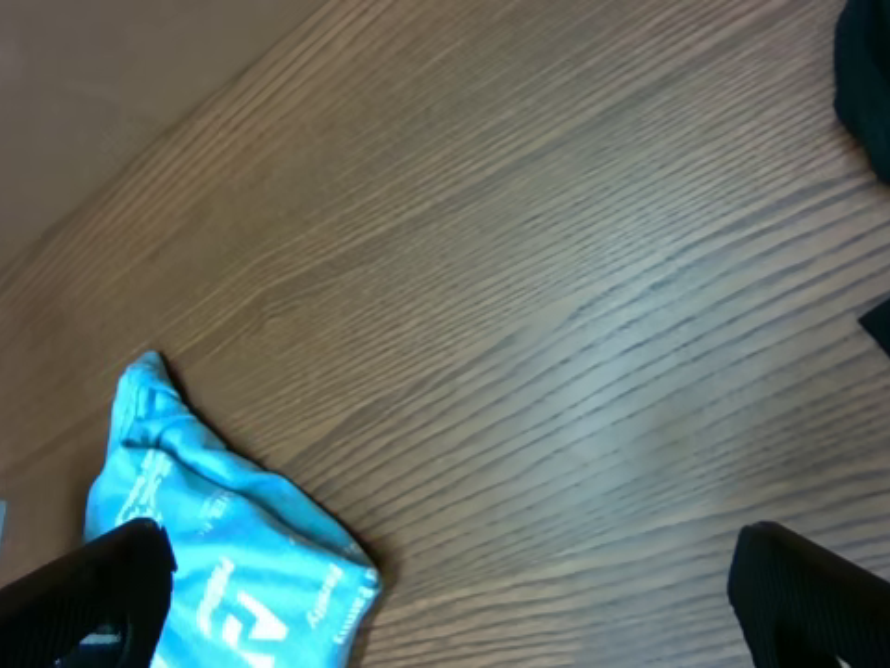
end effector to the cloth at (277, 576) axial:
0.196m
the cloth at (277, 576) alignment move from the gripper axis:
Left 0.107m, down 0.214m
